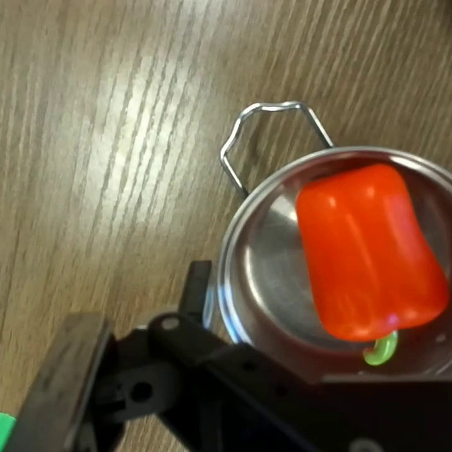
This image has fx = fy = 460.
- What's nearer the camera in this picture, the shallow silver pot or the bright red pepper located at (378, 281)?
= bright red pepper
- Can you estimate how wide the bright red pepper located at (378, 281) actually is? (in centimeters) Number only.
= 4.0
